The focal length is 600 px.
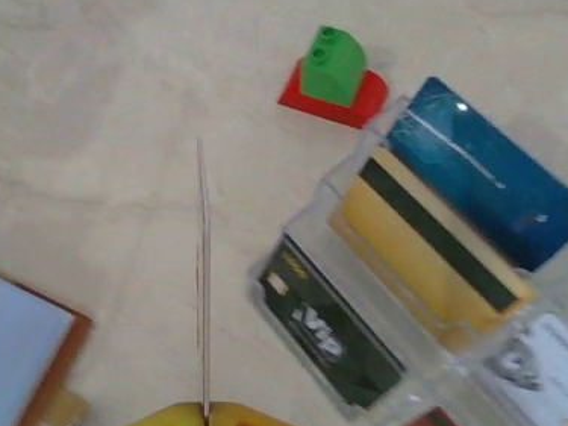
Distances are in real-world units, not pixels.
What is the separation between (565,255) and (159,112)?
0.827 feet

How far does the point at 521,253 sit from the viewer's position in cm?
25.4

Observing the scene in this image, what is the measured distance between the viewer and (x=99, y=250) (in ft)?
1.156

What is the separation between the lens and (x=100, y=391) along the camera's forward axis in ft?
1.045

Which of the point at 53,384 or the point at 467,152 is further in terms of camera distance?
the point at 53,384

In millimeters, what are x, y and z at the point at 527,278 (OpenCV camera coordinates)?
(95, 26, 249)

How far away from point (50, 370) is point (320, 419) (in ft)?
0.489

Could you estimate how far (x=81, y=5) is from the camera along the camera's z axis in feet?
1.419

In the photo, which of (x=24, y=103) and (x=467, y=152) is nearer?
(x=467, y=152)

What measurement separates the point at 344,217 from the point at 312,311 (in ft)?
0.162

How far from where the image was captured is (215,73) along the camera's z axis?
0.404 metres

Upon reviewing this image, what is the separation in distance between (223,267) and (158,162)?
0.083 m

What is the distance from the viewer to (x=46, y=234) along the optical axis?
35.7cm

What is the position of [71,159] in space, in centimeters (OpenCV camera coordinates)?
(-14.0, -3.5, 37.8)

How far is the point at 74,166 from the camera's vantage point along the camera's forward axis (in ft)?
1.236

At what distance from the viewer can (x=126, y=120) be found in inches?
15.34

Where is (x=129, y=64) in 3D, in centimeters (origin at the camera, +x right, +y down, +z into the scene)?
(-10.9, -10.5, 40.9)

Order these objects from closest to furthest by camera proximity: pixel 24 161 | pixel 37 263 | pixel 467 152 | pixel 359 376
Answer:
pixel 467 152, pixel 359 376, pixel 37 263, pixel 24 161

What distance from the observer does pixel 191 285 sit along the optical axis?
1.125 ft

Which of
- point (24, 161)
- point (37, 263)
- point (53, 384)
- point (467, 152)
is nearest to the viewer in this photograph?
point (467, 152)

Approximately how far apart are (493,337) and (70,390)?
218 millimetres

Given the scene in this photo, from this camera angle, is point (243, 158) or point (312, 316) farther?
point (243, 158)

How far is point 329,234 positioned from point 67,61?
9.48 inches
